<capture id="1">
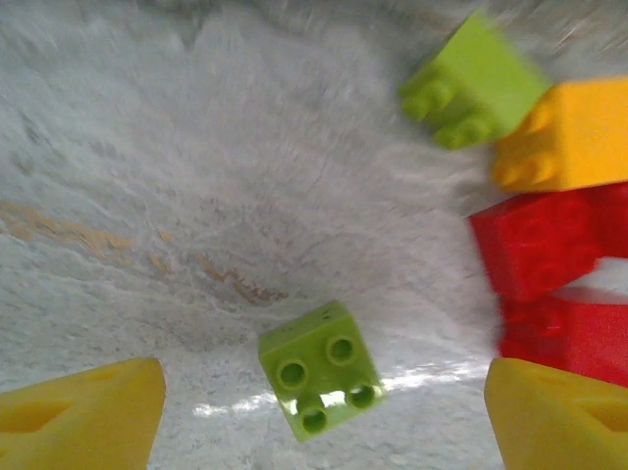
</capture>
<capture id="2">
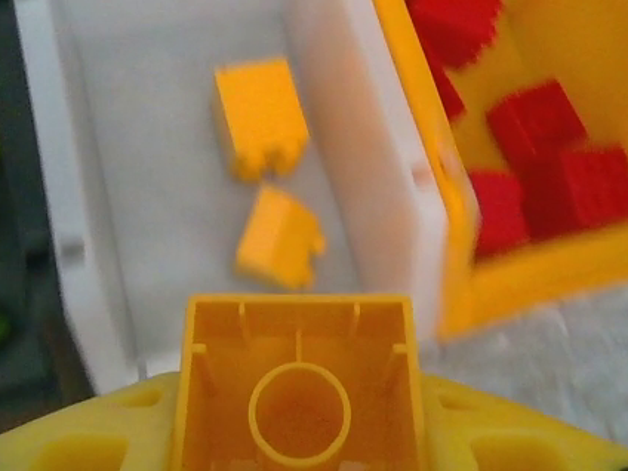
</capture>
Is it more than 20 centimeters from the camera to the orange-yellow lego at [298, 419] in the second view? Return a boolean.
False
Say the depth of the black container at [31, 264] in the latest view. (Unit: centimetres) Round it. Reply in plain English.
16 centimeters from the camera.
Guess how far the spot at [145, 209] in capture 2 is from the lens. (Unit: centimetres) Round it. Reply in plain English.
That's 25 centimeters.
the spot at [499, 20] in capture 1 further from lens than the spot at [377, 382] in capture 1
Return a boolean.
True
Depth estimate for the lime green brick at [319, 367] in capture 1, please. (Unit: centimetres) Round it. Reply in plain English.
Roughly 12 centimeters.
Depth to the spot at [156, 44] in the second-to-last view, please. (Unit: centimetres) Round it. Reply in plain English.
Depth: 12 centimeters.
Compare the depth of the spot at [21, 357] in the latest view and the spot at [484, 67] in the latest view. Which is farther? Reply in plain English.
the spot at [484, 67] in the latest view
